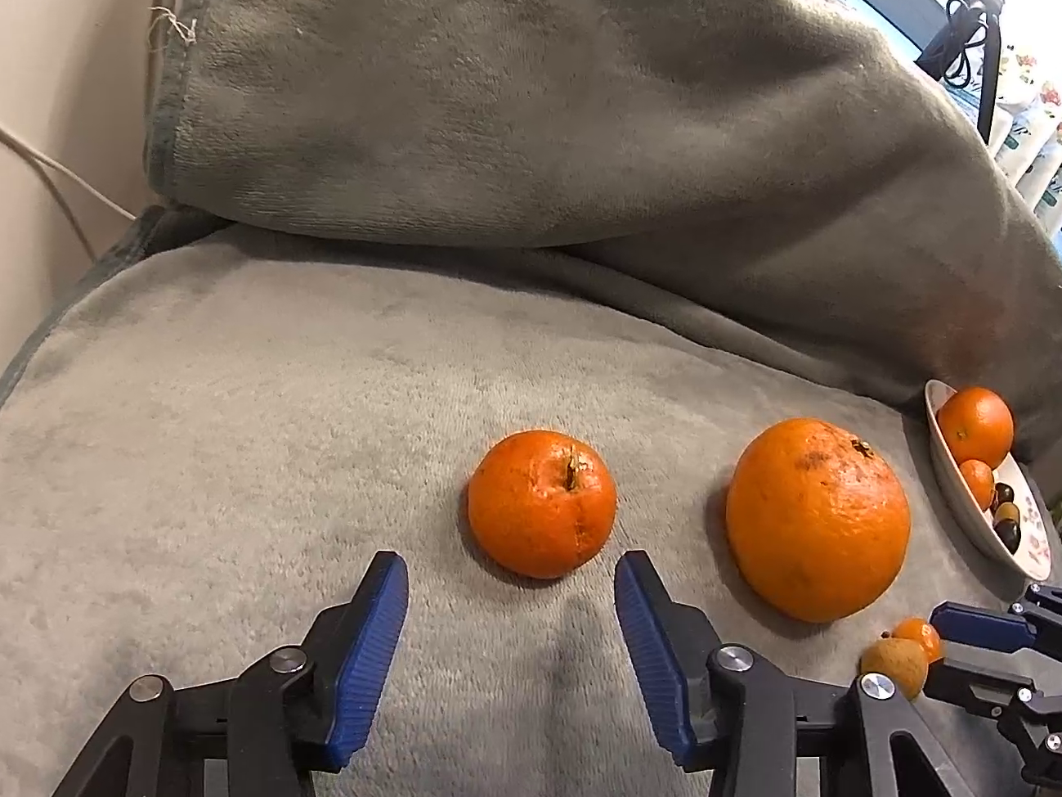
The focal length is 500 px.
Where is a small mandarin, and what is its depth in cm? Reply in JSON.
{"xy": [543, 503], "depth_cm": 12.5}
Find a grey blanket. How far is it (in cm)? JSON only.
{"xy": [194, 462], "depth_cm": 12.7}
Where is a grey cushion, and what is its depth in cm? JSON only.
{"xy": [522, 52], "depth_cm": 15.0}
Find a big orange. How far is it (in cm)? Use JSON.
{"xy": [816, 520], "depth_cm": 12.8}
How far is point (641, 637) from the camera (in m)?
0.095
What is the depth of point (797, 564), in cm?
13.0
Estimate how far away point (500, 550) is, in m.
0.129
